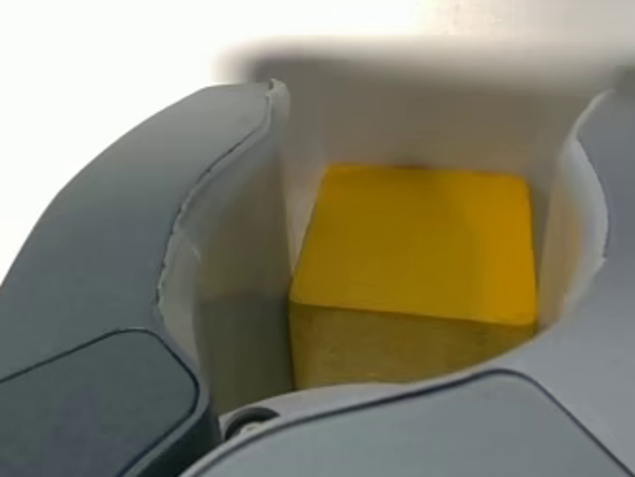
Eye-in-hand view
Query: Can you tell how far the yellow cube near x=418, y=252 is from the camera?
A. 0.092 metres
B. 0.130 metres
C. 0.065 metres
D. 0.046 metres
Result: B
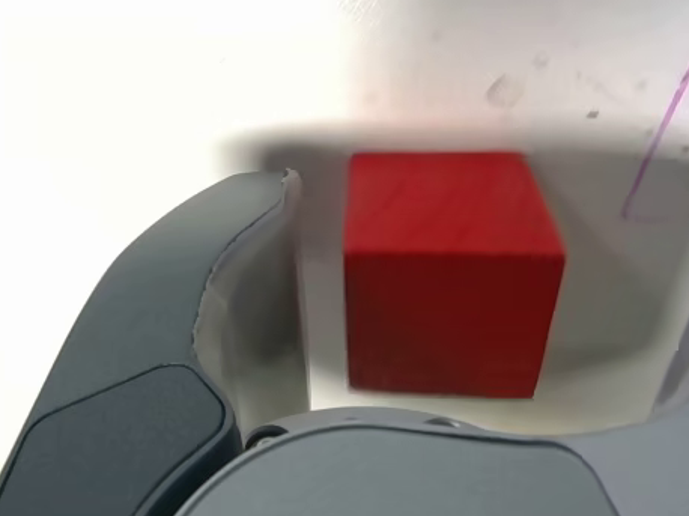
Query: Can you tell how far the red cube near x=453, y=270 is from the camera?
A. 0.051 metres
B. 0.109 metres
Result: B
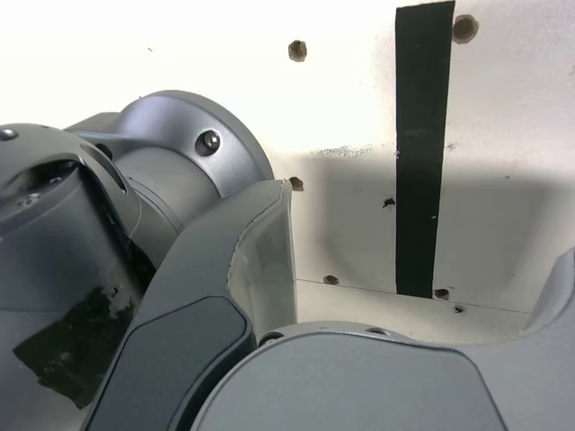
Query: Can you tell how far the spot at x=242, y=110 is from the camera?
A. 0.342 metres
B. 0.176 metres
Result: B
